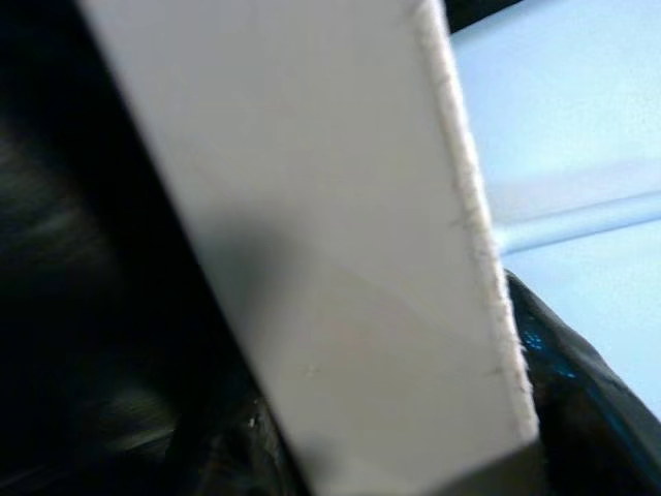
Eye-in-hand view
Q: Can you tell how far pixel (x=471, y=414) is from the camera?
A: 60 millimeters
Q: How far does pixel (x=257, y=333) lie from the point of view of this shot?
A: 61 millimeters
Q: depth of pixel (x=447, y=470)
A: 63 millimeters
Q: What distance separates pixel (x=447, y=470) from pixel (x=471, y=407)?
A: 12 millimeters
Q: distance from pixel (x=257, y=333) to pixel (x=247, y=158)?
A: 25 millimeters
